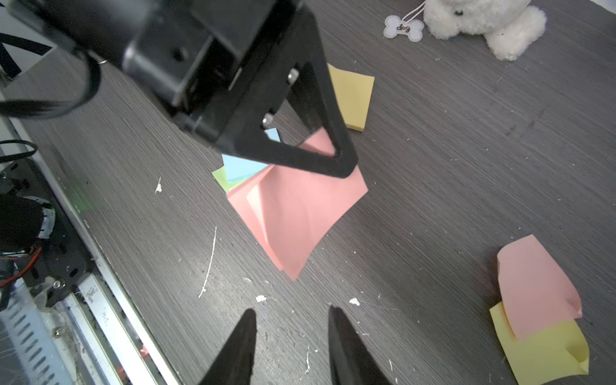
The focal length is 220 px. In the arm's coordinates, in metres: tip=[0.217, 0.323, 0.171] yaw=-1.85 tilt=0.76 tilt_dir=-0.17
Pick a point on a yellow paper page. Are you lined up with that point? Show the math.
Yellow paper page: pixel (548, 356)
Where the gripper would land if lowered vertically: (311, 285)
Offset right in the image ~ 0.227 m
Offset up in the image ~ -0.056 m
Image right, in the arm's axes = (cos(yaw), sin(yaw)) = (cos(-1.85), sin(-1.85)) = (-0.276, -0.961)
Image up, in the arm's axes = (-sin(yaw), cos(yaw)) = (0.961, -0.276)
Move = offset right * image right + offset up * image up = 0.227 * (-0.276, -0.961) + (-0.056) * (0.961, -0.276) = (-0.116, -0.203) m
Goal = tip + move = (0.217, 0.323) + (-0.116, -0.203) = (0.101, 0.120) m
Distance to move = sqrt((-0.116)**2 + (-0.203)**2) = 0.234 m
Lined up (within 0.02 m)? 0.234 >= 0.02, so no
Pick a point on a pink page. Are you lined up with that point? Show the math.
Pink page: pixel (542, 301)
Where the gripper would land if lowered vertically: (311, 285)
Offset right in the image ~ 0.224 m
Offset up in the image ~ -0.010 m
Image right, in the arm's axes = (cos(yaw), sin(yaw)) = (cos(-1.85), sin(-1.85)) = (-0.276, -0.961)
Image up, in the arm's axes = (-sin(yaw), cos(yaw)) = (0.961, -0.276)
Move = offset right * image right + offset up * image up = 0.224 * (-0.276, -0.961) + (-0.010) * (0.961, -0.276) = (-0.071, -0.213) m
Goal = tip + move = (0.217, 0.323) + (-0.071, -0.213) = (0.146, 0.110) m
Distance to move = sqrt((-0.071)**2 + (-0.213)**2) = 0.225 m
Lined up (within 0.02 m)? 0.225 >= 0.02, so no
